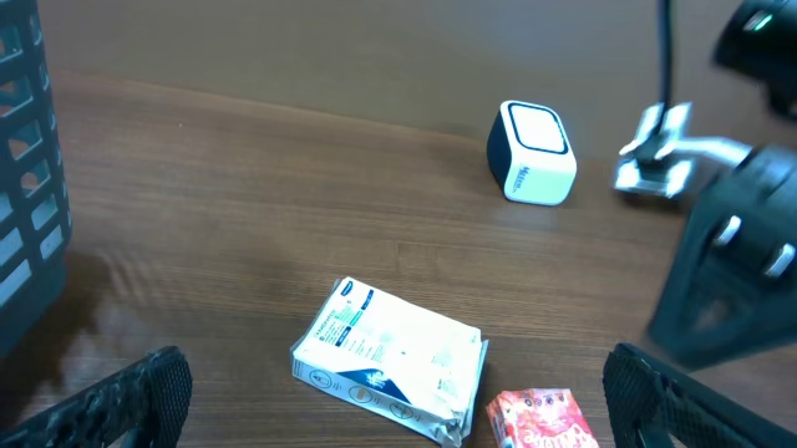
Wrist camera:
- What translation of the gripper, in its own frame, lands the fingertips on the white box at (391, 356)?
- 0.2 in left / 4.5 in down / 4.8 in forward
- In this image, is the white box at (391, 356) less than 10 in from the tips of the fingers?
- Yes
